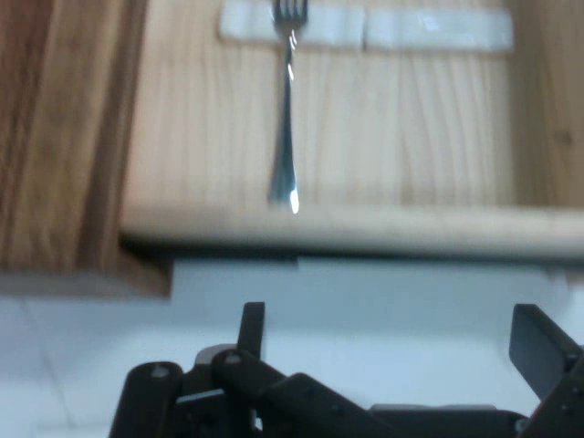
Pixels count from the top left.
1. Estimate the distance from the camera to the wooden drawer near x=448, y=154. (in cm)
Approximately 41.7 centimeters
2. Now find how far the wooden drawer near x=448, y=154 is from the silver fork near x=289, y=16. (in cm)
Approximately 16.5 centimeters
